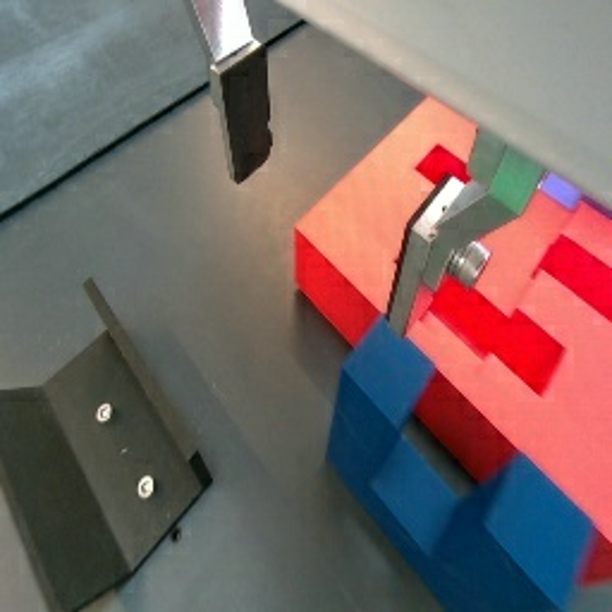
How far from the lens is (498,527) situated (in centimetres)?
13.5

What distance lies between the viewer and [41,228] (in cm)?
32.7

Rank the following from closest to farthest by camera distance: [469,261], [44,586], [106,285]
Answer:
[469,261] → [44,586] → [106,285]

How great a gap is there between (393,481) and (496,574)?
0.064 m

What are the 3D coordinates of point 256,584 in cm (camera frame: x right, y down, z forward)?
(-2.4, 12.1, 21.4)

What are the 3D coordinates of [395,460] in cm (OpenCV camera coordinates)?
(5.4, 6.5, 20.9)

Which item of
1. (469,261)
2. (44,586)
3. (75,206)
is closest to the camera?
(469,261)

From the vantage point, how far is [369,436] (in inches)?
6.86

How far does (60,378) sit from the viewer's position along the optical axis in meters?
0.259

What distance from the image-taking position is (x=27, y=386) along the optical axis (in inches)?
10.38

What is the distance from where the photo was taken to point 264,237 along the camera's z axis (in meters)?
0.325

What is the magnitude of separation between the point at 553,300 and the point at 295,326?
17.3 cm

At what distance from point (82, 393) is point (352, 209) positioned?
0.211 m

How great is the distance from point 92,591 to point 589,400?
0.911 ft

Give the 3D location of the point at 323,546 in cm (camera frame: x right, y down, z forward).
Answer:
(1.5, 10.8, 22.3)

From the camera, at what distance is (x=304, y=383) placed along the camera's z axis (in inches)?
10.53

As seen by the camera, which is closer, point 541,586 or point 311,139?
point 541,586

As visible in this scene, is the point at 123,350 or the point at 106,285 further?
the point at 106,285

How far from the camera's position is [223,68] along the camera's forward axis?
0.477ft

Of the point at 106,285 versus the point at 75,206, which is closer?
the point at 106,285

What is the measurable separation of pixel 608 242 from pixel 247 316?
0.259 m

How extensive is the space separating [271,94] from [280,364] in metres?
0.251

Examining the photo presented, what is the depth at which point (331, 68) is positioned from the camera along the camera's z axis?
435 millimetres
